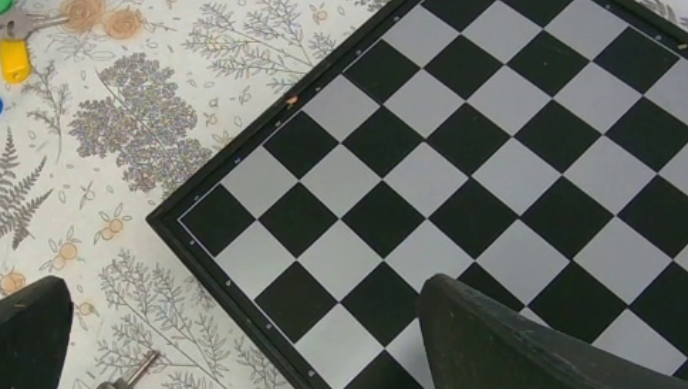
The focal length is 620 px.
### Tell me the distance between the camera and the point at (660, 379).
approximately 8.9 cm

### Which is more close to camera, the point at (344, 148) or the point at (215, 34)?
the point at (344, 148)

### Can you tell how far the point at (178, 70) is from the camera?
approximately 44.0 cm

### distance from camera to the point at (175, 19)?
approximately 45.7 cm

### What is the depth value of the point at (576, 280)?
approximately 35.3 cm

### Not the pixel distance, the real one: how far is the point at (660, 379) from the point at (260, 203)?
approximately 30.4 cm

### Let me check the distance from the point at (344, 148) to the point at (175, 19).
approximately 17.9 cm

